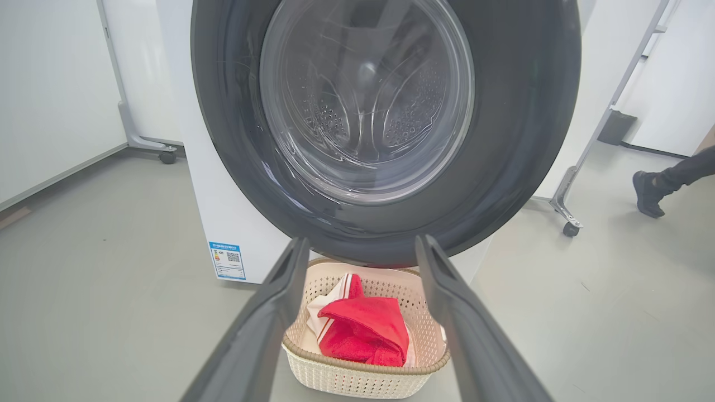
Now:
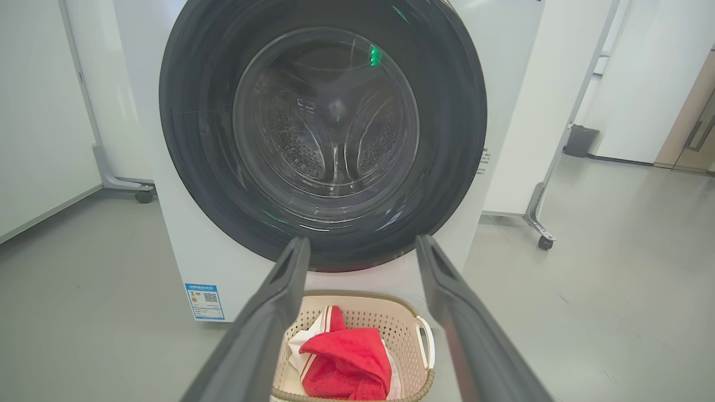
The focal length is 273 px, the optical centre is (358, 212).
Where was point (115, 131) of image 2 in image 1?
[140, 90]
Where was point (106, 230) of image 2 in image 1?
[132, 188]
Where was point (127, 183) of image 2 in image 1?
[152, 143]
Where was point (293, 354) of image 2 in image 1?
[311, 318]
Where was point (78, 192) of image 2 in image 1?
[104, 149]
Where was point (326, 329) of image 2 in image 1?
[345, 296]
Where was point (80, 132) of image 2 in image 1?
[106, 89]
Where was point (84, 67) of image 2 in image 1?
[109, 22]
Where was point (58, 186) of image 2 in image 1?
[85, 143]
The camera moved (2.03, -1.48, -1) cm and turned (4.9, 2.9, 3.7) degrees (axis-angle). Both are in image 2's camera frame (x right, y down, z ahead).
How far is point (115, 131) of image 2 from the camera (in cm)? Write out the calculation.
Same point in image 1: (140, 90)
Lens distortion: too large to triangulate
Estimated depth ≈ 97.6 cm
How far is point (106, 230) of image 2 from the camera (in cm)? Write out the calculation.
Same point in image 1: (132, 188)
Lens distortion: too large to triangulate
Estimated depth ≈ 82.3 cm
